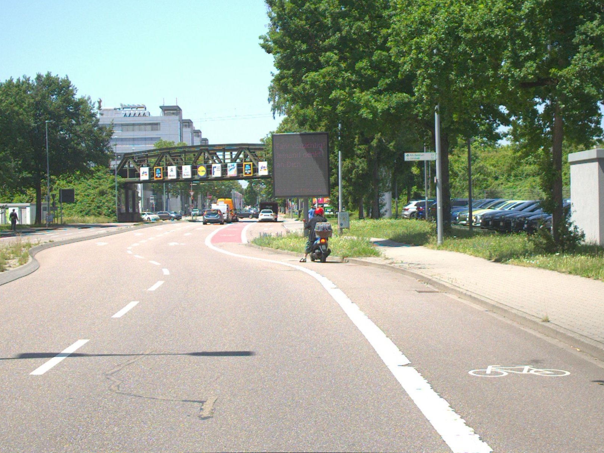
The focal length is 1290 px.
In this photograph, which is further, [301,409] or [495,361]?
[495,361]

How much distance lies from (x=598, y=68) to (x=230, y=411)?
19.5 meters

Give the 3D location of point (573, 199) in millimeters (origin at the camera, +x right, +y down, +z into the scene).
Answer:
(6536, -636, 31224)

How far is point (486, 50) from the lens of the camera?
2881 centimetres

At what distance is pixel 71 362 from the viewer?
12713 mm

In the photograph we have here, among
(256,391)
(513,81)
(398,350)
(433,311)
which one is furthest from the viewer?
(513,81)

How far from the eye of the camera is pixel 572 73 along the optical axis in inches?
1086

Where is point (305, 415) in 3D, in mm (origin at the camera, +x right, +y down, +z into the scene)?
(26, 1376, 9475)

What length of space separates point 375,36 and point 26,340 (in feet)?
112

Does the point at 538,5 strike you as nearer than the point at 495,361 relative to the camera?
No

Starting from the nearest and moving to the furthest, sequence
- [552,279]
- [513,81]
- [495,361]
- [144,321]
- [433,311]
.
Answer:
1. [495,361]
2. [144,321]
3. [433,311]
4. [552,279]
5. [513,81]

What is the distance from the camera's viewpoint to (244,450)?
8.15 meters

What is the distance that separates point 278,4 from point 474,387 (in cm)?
4072

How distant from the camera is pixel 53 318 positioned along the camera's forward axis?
702 inches

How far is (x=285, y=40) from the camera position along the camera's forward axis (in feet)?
159

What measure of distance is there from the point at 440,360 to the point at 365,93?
3403 cm

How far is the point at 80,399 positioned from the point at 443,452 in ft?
10.9

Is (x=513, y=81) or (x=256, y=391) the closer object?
(x=256, y=391)

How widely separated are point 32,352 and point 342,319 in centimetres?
520

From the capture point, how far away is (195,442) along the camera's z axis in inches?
330

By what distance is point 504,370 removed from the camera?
1200cm

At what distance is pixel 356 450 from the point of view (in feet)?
26.7

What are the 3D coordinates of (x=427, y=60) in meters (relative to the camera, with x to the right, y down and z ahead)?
(2.89, -3.82, 29.92)
